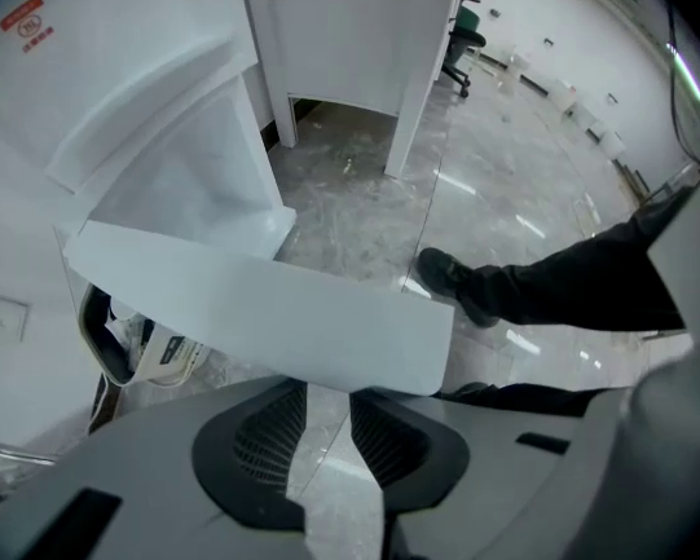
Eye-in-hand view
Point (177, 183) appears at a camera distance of 30 cm.
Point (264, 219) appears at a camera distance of 44 cm.
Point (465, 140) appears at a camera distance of 77 cm.
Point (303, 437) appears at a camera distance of 36 cm.
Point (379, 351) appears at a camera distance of 8 cm.
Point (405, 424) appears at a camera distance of 6 cm.
